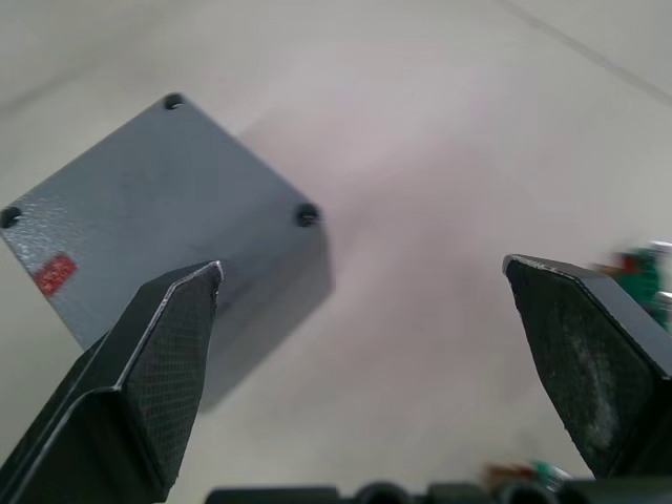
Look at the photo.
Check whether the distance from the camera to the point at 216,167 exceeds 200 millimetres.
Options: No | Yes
No
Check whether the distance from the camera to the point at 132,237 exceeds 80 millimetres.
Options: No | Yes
Yes
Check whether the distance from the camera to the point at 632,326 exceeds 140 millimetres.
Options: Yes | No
No
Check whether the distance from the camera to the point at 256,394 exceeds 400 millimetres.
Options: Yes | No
No
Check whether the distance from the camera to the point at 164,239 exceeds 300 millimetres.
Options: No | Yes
No
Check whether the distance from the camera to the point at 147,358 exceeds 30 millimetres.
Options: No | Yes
Yes
